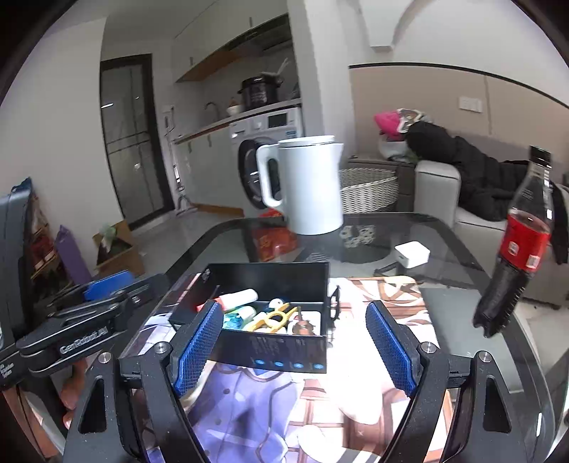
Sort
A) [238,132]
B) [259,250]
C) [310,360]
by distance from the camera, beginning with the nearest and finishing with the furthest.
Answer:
[310,360]
[259,250]
[238,132]

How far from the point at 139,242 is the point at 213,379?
7.253 feet

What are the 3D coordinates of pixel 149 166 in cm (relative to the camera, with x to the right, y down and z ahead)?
(-164.9, -90.5, 194.7)

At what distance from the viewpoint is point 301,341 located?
0.600 ft

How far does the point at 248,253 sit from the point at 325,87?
1110 millimetres

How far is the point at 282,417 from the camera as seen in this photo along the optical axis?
169mm

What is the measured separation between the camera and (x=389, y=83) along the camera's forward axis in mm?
1119

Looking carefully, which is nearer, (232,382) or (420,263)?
(232,382)

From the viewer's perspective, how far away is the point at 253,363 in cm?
21.8

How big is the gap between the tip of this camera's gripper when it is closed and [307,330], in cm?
11.7

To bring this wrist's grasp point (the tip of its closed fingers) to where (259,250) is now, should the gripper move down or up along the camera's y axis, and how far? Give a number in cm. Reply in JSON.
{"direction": "up", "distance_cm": 2.9}

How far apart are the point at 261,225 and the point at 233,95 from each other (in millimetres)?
2116

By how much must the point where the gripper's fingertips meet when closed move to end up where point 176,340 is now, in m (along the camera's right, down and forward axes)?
(-0.049, 0.002, -0.055)

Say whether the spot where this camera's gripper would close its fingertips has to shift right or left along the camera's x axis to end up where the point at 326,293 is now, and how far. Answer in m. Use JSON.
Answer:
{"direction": "right", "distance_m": 0.033}

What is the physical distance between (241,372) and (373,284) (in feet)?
0.772

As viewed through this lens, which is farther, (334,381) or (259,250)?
(259,250)

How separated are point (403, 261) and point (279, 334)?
28.2cm

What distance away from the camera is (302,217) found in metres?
0.507

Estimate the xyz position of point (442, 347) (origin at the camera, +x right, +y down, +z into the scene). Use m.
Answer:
(0.184, 0.125, 0.205)

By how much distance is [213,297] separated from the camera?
0.997 ft

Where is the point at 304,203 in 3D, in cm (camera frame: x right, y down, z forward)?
(2.2, -9.8, 48.9)

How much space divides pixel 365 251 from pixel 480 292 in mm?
243

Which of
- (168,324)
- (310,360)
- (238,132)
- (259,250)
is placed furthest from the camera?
(238,132)

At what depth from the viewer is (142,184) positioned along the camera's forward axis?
1.939 meters

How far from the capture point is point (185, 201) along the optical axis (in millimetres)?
2362

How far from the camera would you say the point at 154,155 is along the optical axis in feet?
6.408

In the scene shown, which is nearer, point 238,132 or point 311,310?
point 311,310
